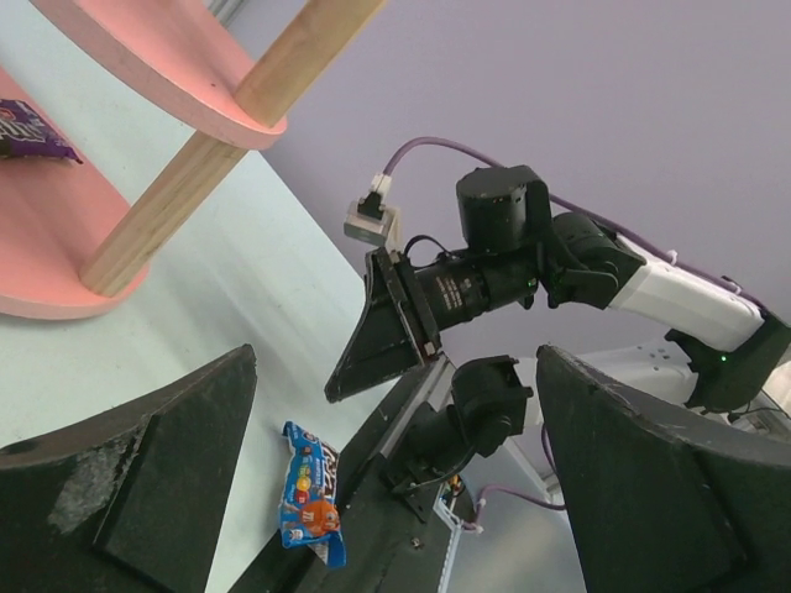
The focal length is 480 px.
The approach-axis offset between the TCP and the purple packet is 23.0 centimetres.
In this image, the purple packet sits on the gripper's left.
